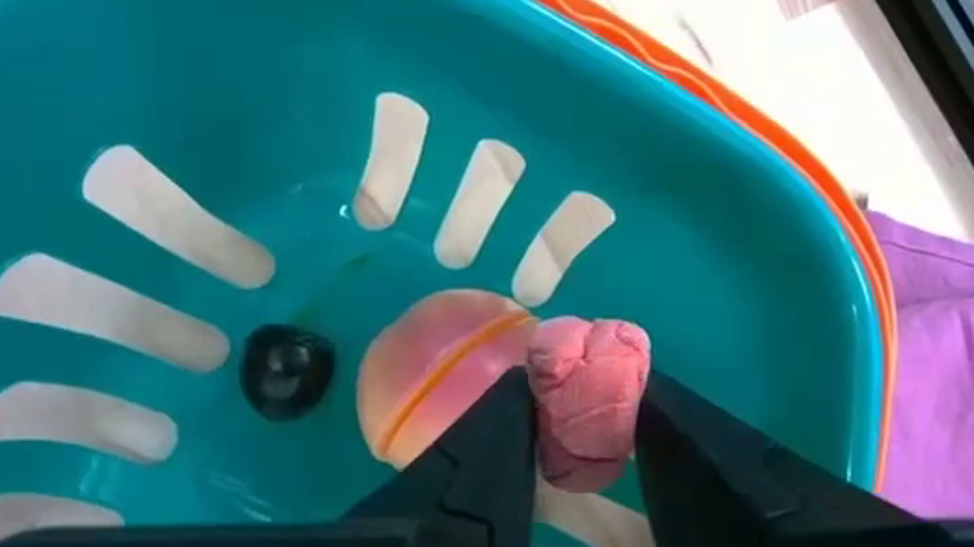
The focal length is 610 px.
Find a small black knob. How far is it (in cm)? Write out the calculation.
Position in the image: (288, 366)
Opposite edges: (274, 418), (296, 330)
Size in pixels = √((296 − 274)² + (418 − 330)²) = 91 px
Real size ≈ 2.4 cm
Depth = focal length × real size / size in pixels = 610 × 2.4 / 91 = 16.1 cm
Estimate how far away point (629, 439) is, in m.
0.10
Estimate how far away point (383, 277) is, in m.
0.18
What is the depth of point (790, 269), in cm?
12.5
